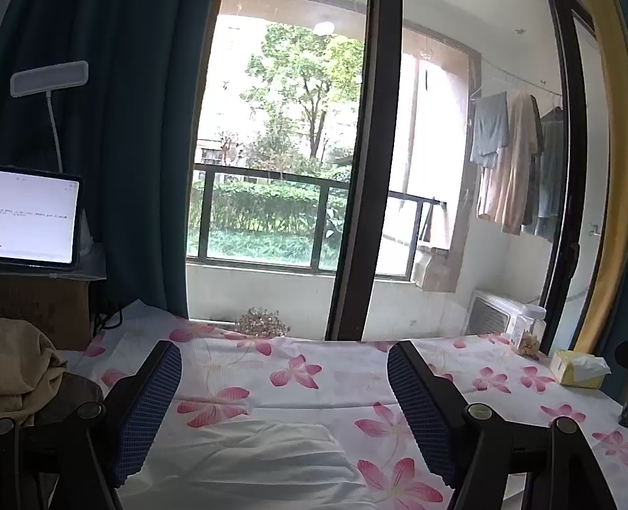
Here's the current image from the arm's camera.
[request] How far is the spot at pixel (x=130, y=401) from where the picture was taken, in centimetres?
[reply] 7.3cm.
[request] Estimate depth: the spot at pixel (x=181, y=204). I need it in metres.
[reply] 0.514m.
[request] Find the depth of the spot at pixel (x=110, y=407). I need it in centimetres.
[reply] 7.0cm.
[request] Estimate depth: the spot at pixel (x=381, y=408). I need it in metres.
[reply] 0.443m.
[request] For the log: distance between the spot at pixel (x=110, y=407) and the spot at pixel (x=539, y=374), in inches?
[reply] 29.3in.
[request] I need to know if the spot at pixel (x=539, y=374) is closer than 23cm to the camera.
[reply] No.
